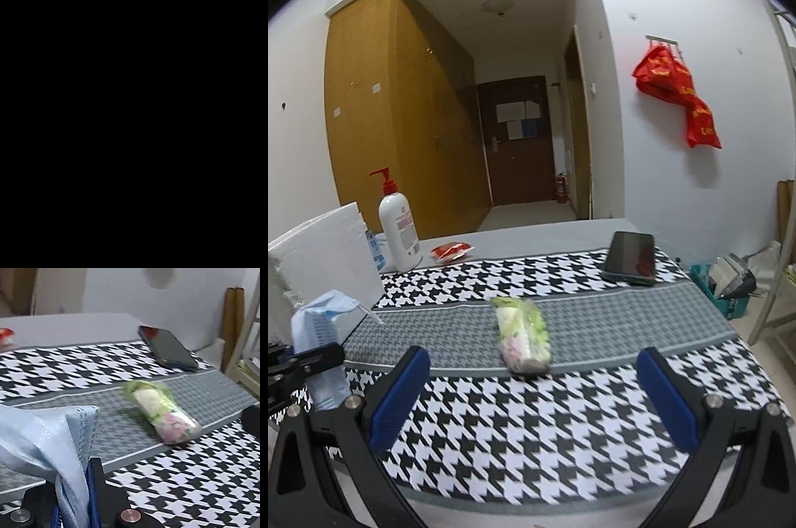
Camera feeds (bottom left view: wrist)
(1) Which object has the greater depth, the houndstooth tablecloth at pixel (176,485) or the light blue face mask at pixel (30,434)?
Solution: the houndstooth tablecloth
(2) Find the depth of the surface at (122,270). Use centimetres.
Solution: 135.5cm
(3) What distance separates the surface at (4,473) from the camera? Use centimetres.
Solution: 18.5cm
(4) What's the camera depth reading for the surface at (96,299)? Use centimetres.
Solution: 137.7cm
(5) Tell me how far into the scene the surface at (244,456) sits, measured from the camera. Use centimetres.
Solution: 28.5cm
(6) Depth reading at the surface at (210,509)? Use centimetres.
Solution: 21.2cm
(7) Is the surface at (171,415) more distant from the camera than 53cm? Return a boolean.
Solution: false
